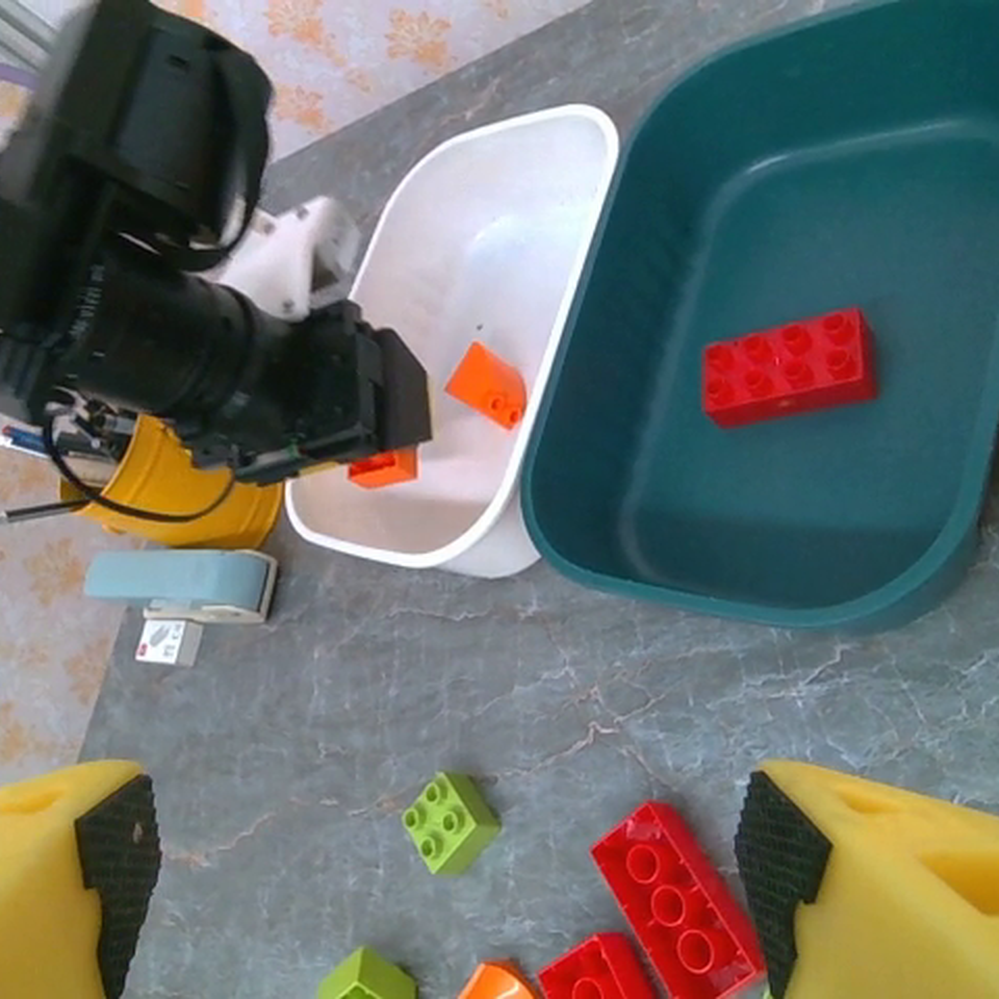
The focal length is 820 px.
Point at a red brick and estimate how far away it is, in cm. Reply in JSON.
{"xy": [677, 902], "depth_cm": 28.9}
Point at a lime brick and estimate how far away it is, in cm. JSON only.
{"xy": [450, 821], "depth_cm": 35.6}
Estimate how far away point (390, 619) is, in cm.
45.3
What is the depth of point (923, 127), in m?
0.338
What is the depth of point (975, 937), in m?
0.057
